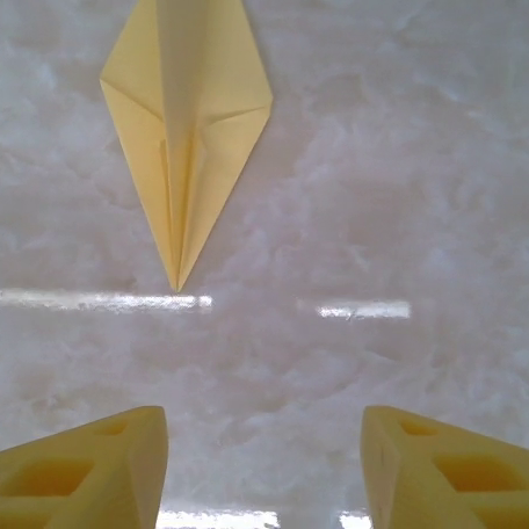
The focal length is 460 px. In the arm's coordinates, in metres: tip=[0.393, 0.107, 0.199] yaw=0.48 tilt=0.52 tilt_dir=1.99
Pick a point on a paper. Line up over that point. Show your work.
Paper: at (183, 79)
Where the gripper would land: (252, 332)
Error right in the image ≈ -0.043 m
Error up in the image ≈ 0.158 m
Image right, in the arm's axes = (cos(yaw), sin(yaw)) = (cos(0.48), sin(0.48)) = (0.887, 0.462)
Image up, in the arm's axes = (-sin(yaw), cos(yaw)) = (-0.462, 0.887)
Move = error right × image right + error up × image up = -0.043 × (0.887, 0.462) + 0.158 × (-0.462, 0.887) = (-0.111, 0.120) m
Goal = tip + move = (0.393, 0.107) + (-0.111, 0.120) = (0.282, 0.227) m
Length of the move = √((-0.111)² + 0.120²) = 0.163 m
Lined up before moving (within 0.02 m)? 0.163 ≥ 0.02, so no
